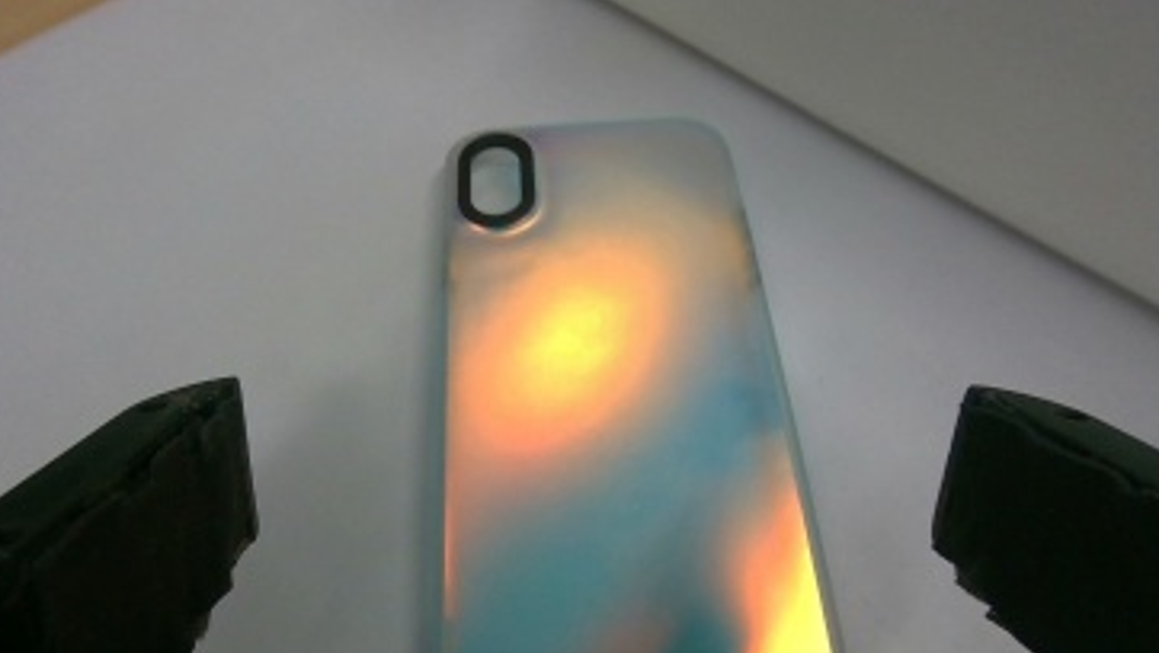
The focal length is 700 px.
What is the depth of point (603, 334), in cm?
16.6
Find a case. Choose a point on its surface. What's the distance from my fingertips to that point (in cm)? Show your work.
Where the fingertips would meet: pixel (587, 428), depth ≈ 11.4 cm
Case: pixel (635, 603), depth ≈ 13.7 cm
Forward = object depth - fingertip depth = 13.7 - 11.4 = 2.3 cm
Right of the fingertips ≈ 1.2 cm
Down from the fingertips ≈ 3.6 cm
Total distance = √(forward² + right² + down²) = √(2.3² + 1.2² + 3.6²) = 4.4 cm
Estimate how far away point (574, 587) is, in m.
0.139
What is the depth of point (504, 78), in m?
0.209
